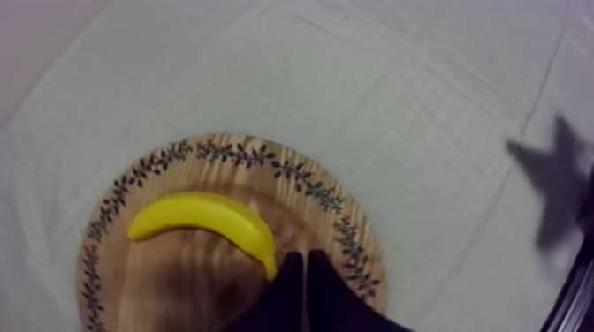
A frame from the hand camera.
Query: What's the depth to the banana located at (204, 221) in cm?
Result: 31.1 centimetres
Query: What's the distance from my viewpoint to point (125, 44) in cm?
Result: 41.1 centimetres
Query: I'm wondering how far point (125, 44) is from the banana located at (204, 221). Use cm.
Result: 28.8 centimetres
Query: Estimate the camera's range to point (274, 94). Use cm.
Result: 36.9 centimetres
Query: Depth estimate for point (475, 314), please. Use cm.
Result: 29.9 centimetres
Query: How much is the distance from point (213, 308) to point (241, 279) in cm?
Result: 4.4 centimetres
